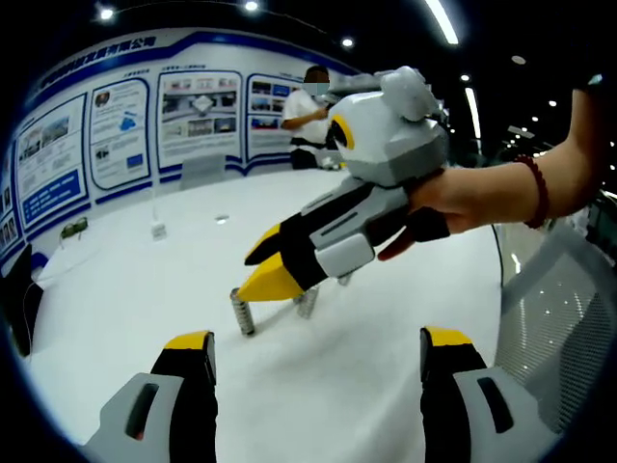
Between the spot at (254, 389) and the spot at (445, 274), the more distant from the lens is the spot at (445, 274).
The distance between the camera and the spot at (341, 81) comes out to 2.330 meters.
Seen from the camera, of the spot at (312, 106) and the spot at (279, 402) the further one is the spot at (312, 106).
